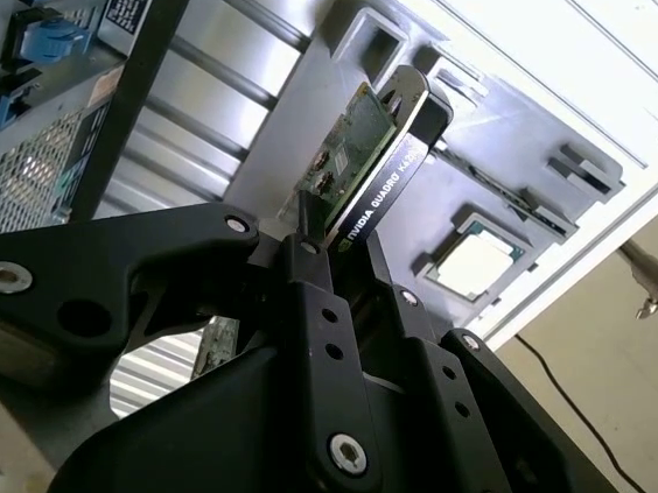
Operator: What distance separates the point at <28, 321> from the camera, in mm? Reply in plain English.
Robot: Measured from the camera, the point at <28, 321> is 60 mm away.
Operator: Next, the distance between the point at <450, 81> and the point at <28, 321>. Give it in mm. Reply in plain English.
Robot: Measured point to point, the point at <450, 81> and the point at <28, 321> are 239 mm apart.
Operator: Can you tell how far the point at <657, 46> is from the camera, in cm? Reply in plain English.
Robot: Looking through the camera, the point at <657, 46> is about 27 cm away.
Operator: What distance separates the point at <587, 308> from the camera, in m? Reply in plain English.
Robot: Seen from the camera, the point at <587, 308> lies at a depth of 1.49 m.
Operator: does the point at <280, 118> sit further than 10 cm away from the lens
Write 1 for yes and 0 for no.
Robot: 1
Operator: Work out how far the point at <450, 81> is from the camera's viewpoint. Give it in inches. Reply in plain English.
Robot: The range from the camera to the point at <450, 81> is 10 in.
